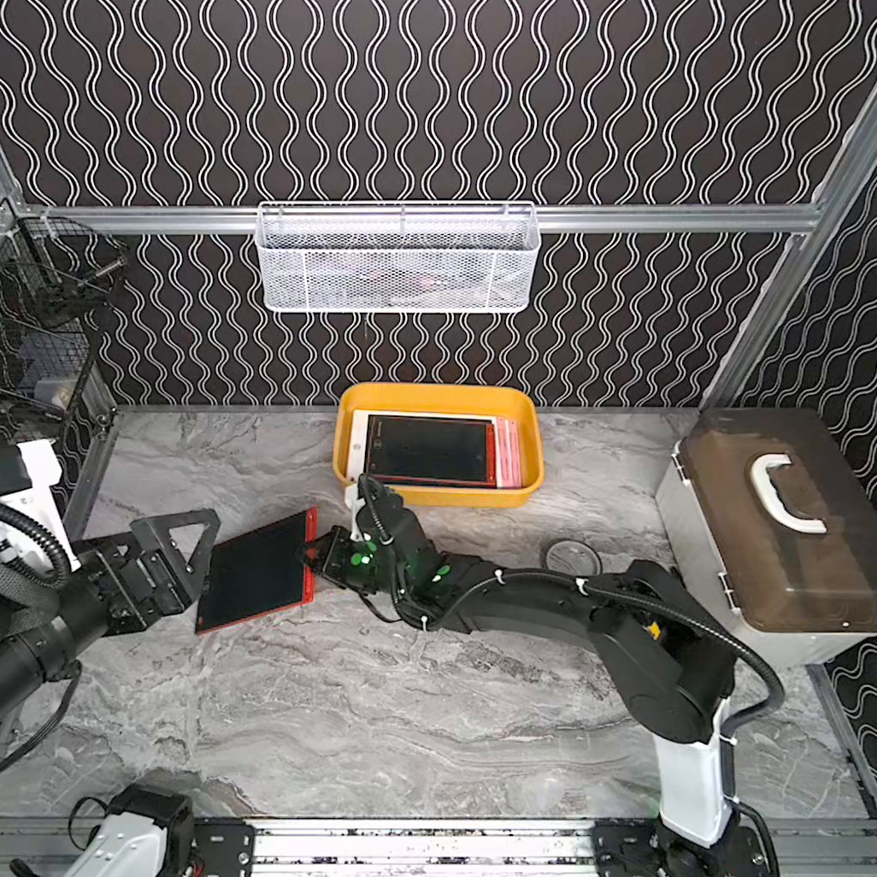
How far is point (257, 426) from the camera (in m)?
1.201
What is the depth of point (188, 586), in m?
0.433
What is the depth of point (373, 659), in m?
0.918
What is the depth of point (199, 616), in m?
0.945
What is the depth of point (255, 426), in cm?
120.0
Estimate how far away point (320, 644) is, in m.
0.932
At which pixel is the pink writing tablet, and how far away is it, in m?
(509, 460), 1.125 m
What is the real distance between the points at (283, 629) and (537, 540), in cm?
43.1
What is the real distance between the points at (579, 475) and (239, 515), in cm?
59.6
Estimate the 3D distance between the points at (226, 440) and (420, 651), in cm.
53.2
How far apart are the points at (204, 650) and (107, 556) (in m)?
0.558
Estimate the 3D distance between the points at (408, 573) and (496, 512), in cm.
41.4
